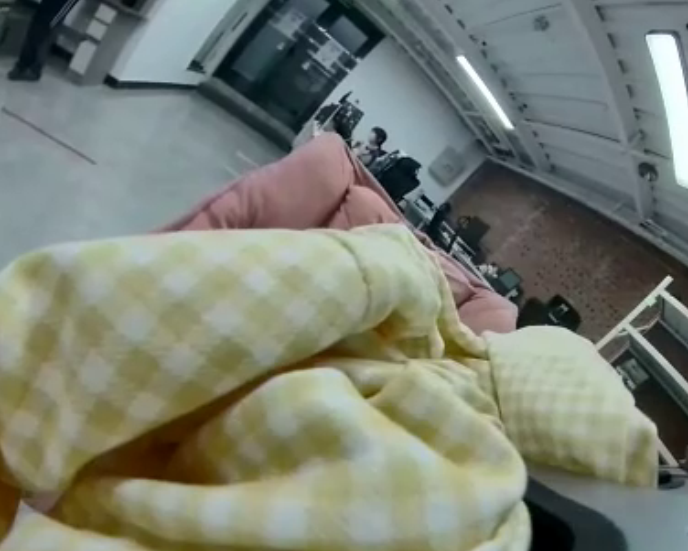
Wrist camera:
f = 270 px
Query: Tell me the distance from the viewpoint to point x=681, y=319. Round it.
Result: approx. 4 feet
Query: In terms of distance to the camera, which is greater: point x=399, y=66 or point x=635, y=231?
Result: point x=399, y=66
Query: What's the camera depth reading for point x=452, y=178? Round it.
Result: approx. 15 feet
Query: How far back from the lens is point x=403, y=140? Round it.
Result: approx. 15 feet
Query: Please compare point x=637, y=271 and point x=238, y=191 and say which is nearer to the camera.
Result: point x=238, y=191
